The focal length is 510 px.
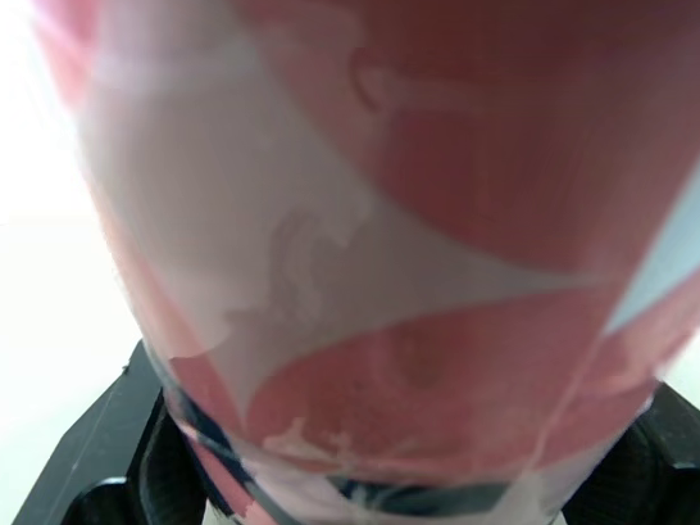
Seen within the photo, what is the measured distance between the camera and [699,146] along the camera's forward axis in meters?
0.048

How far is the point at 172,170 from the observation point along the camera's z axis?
49 mm

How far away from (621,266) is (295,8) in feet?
0.133

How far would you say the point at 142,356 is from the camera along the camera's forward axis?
0.232ft

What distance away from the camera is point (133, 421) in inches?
2.43

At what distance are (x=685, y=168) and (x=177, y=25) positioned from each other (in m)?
0.049

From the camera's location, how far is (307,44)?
0.041m

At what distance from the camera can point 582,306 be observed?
0.053 metres

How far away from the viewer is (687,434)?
0.062 m

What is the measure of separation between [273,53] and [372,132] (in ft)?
0.035

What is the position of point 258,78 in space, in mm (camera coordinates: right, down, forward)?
(-8, -16, 43)

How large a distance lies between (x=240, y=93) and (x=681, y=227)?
4.8 cm

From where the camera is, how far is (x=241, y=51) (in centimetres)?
4.3

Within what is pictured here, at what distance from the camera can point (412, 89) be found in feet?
0.137

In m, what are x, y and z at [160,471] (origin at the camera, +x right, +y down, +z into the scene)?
(-0.024, 0.026, 0.062)

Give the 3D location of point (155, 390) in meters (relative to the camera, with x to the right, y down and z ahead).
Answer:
(-0.026, 0.017, 0.065)

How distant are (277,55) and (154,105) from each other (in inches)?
0.53
